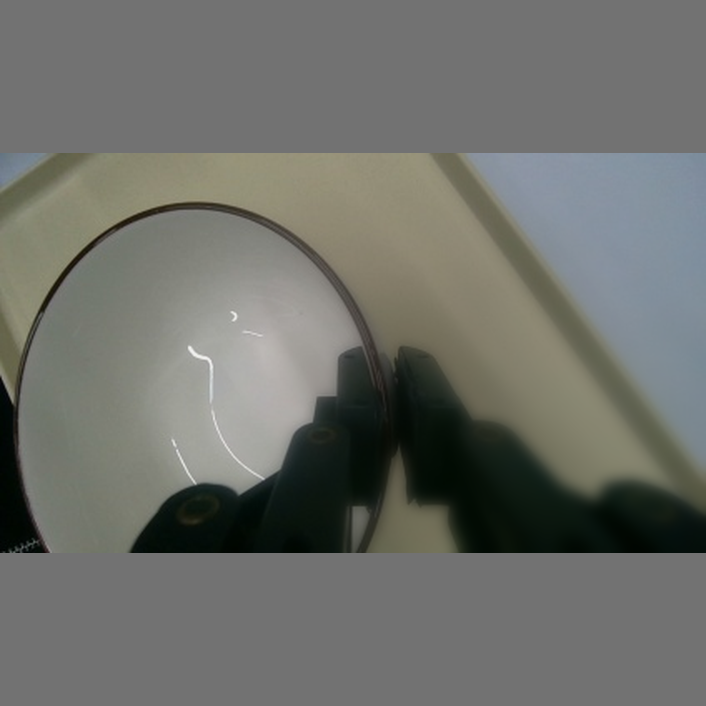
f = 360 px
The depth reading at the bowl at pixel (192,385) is 6.3 inches.
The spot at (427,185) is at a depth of 7.4 inches.
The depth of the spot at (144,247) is 4.3 inches.
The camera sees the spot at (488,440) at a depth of 2.6 inches.
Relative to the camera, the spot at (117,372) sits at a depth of 5.6 inches.
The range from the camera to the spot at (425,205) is 7.3 inches.
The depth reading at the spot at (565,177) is 7.1 inches.
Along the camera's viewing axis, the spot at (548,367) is 6.7 inches out.
